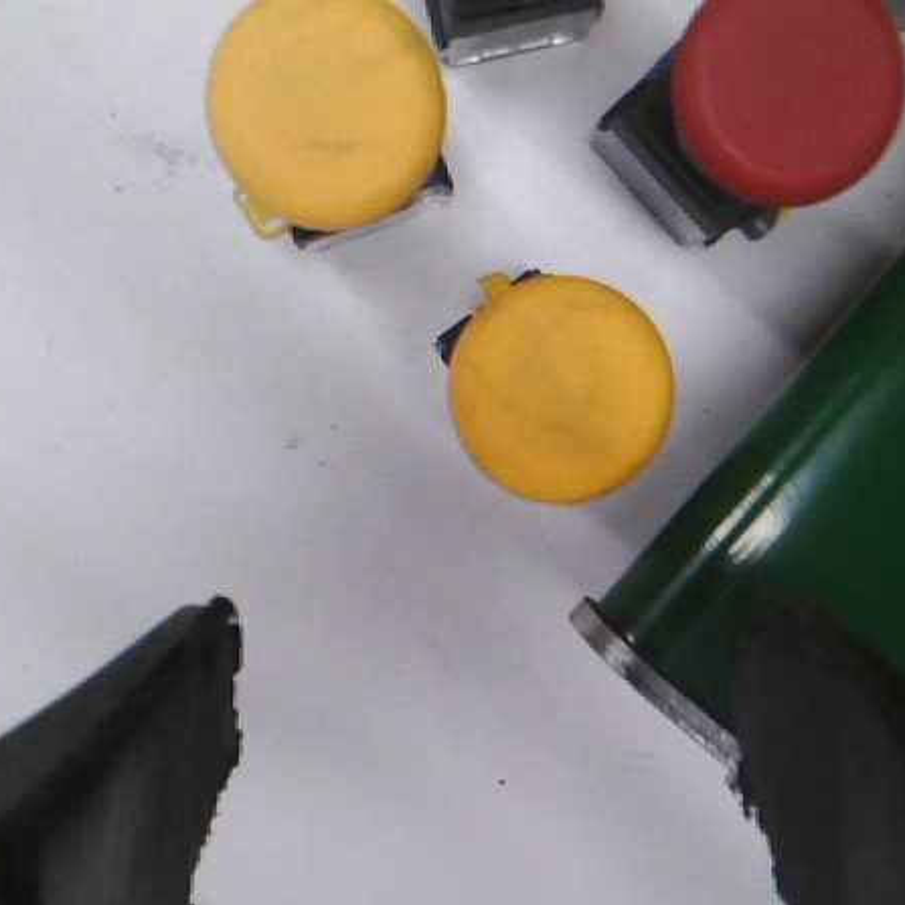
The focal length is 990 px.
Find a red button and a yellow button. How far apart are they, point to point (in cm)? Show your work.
Red button: at (786, 86), depth ≈ 16.1 cm
Yellow button: at (326, 100), depth ≈ 15.8 cm
Gap in the image plane ≈ 7.4 cm
Depth gap = 16.1 - 15.8 = 0.3 cm
Total distance = sqrt(gap in the image plane^2 + depth gap^2) = sqrt(7.4^2 + 0.3^2) = 7.4 cm
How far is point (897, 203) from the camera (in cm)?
23.9
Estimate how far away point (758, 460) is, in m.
0.178
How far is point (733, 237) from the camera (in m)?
0.238
